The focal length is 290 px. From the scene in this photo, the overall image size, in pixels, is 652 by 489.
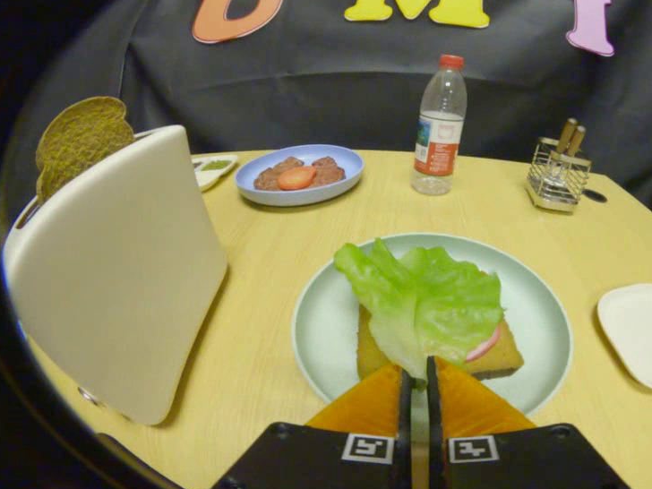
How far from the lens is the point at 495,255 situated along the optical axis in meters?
0.222

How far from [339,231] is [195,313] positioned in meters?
0.192

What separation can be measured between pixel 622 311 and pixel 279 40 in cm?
87.0

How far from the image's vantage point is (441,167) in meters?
0.357

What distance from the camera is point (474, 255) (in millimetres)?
237

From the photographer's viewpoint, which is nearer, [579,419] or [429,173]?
[579,419]

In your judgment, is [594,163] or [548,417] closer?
[548,417]

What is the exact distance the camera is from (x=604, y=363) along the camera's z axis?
127 mm

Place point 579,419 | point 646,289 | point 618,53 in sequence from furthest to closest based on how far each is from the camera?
point 618,53 → point 646,289 → point 579,419

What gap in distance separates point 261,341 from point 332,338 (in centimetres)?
6.0

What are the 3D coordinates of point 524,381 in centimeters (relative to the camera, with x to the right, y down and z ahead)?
(11.8, 10.8, 13.5)

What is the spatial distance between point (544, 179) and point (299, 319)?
1.231 ft

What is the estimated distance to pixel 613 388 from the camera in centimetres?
10.4

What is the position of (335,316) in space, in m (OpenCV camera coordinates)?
(0.005, 0.062, 0.215)

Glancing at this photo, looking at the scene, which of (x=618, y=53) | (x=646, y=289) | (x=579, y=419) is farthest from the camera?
(x=618, y=53)

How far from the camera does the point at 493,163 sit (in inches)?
19.25

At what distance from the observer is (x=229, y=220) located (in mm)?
375

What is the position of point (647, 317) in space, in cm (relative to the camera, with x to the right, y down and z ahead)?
(29.2, 9.2, 13.4)

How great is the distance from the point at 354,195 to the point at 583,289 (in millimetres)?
322

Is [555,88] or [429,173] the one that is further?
[555,88]

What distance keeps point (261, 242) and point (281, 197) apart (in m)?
0.073

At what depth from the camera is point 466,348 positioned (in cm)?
13.8

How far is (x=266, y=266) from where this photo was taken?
0.292 m
